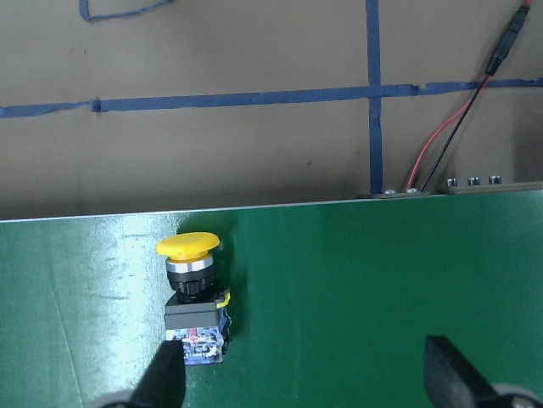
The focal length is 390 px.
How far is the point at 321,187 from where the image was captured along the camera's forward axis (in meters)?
0.33

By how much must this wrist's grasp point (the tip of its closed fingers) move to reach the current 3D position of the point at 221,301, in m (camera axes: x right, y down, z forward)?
(-0.045, 0.005, 0.093)

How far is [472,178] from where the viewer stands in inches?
12.36

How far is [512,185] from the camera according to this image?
25.4 cm

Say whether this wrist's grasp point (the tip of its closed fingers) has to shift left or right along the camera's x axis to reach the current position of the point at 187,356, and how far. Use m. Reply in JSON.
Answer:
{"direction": "left", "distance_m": 0.066}

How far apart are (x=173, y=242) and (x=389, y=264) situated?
0.14 meters

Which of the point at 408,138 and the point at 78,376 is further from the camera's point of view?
the point at 408,138

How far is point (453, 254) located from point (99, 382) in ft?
0.84

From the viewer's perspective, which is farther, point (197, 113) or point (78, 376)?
point (197, 113)

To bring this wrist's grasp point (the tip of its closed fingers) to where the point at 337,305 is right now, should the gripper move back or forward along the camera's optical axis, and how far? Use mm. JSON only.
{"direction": "forward", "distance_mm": 103}

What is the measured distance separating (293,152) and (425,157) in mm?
108

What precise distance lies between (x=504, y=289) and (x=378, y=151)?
13.7cm

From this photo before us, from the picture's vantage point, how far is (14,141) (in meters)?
0.34

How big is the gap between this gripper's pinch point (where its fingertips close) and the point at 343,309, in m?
0.11

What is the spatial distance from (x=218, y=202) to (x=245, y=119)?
0.07 metres

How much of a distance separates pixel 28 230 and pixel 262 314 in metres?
0.17

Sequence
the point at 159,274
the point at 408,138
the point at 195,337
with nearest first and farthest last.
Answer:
the point at 195,337 → the point at 159,274 → the point at 408,138

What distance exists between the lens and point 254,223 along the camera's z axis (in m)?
0.27

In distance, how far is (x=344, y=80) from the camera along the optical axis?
0.33 m

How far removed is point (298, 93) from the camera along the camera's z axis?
33.0cm

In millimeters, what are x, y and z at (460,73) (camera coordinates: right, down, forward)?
(153, -107, 323)

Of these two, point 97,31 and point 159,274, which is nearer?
point 159,274

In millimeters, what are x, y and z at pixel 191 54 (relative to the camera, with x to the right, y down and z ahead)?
(-69, -126, 334)

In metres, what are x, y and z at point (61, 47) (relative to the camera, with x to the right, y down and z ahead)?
(-0.183, -0.135, 0.339)

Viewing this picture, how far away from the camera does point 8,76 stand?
1.122 feet

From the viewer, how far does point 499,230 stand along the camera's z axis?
0.26 metres

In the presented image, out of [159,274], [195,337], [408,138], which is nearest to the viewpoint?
[195,337]
